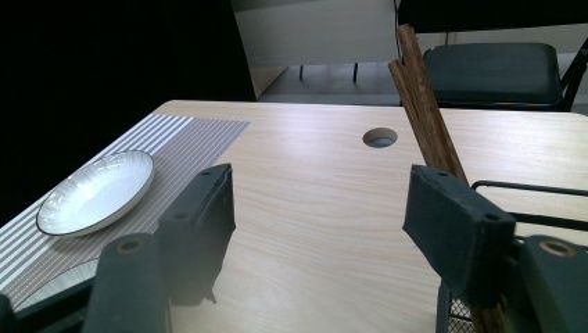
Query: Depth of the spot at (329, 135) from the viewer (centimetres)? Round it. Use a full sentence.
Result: Measured from the camera, the spot at (329, 135) is 48 cm away.
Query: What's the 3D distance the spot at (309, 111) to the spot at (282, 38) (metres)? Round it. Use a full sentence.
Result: The segment joining the spot at (309, 111) and the spot at (282, 38) has a length of 1.33 m.
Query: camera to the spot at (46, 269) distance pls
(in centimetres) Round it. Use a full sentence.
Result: Looking through the camera, the spot at (46, 269) is about 40 cm away.
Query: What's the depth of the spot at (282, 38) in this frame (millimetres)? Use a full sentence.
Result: Looking through the camera, the spot at (282, 38) is about 1719 mm away.
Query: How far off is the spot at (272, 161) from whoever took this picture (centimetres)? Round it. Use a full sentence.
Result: Measured from the camera, the spot at (272, 161) is 46 cm away.
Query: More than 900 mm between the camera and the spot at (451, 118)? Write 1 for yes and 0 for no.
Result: 0
